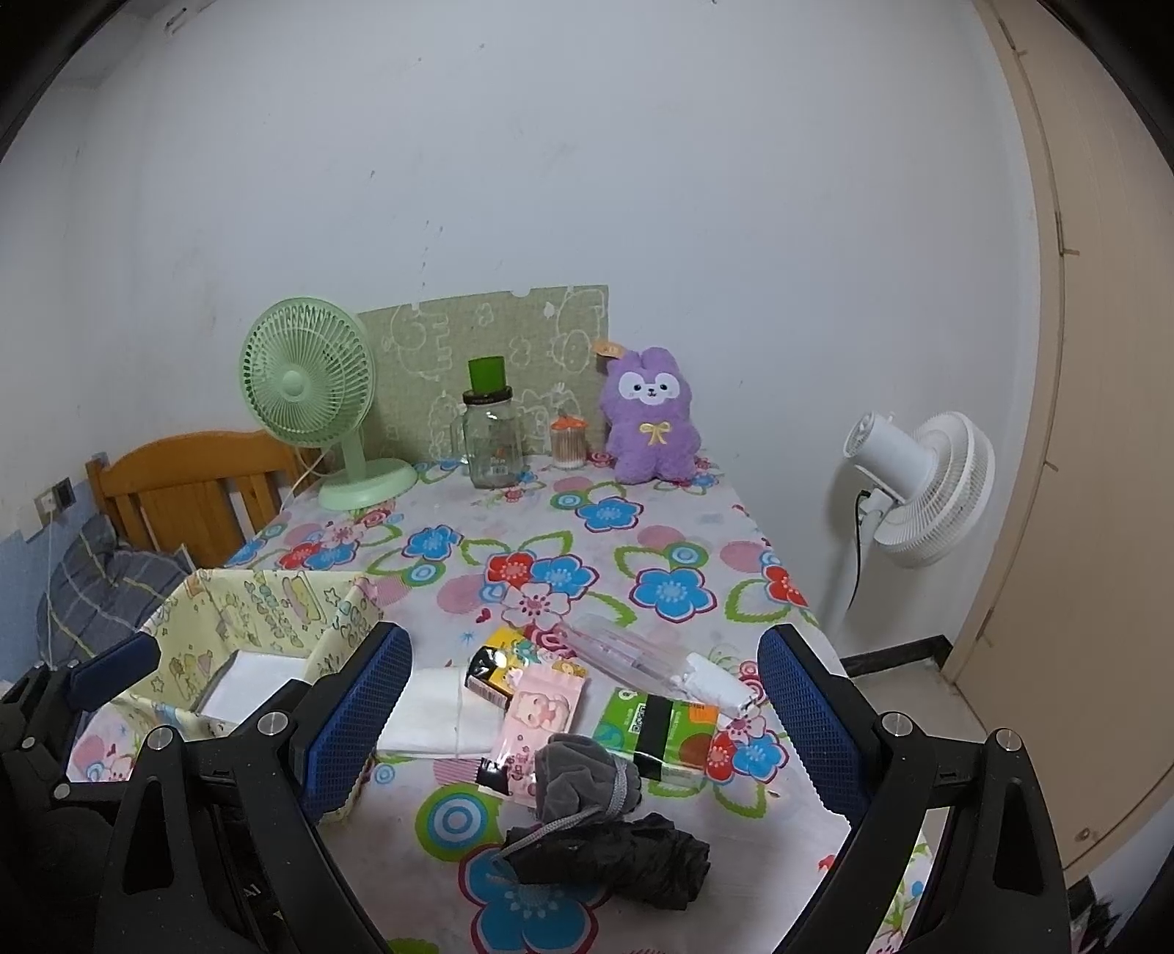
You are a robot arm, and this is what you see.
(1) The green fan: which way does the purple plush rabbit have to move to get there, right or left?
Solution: Left.
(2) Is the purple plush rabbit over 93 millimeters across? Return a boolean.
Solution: True
